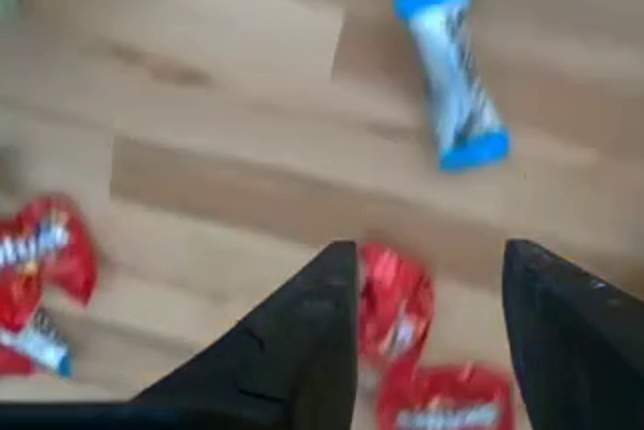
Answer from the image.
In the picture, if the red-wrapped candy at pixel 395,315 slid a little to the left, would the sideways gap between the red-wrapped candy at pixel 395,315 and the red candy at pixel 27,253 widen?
No.
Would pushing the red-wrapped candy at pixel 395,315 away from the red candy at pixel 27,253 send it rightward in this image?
Yes.
